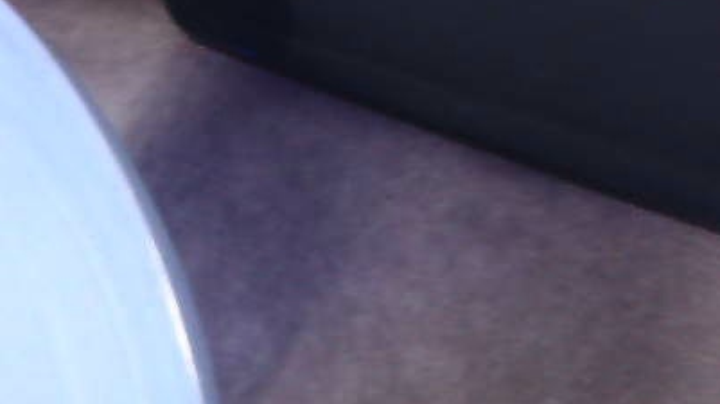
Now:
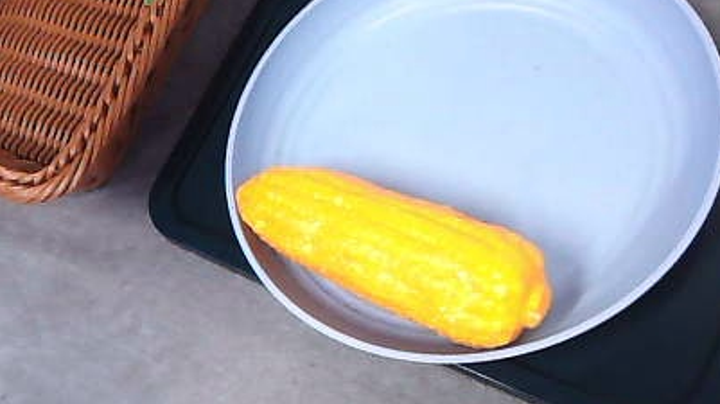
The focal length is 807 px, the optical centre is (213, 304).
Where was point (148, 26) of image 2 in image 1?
out of view
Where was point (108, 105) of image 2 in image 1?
out of view
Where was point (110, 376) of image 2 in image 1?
hidden
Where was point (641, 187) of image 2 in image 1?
out of view
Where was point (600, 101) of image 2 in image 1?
out of view
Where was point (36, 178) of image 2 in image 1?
out of view
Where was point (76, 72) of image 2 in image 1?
out of view
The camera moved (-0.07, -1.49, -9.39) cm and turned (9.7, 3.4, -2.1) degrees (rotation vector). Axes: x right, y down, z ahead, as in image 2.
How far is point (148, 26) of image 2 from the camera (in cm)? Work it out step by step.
In image 1: out of view, so can't triangulate
Depth by eye ~ 37.5 cm
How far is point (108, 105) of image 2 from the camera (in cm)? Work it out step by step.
In image 1: out of view, so can't triangulate
Depth by eye ~ 36.7 cm
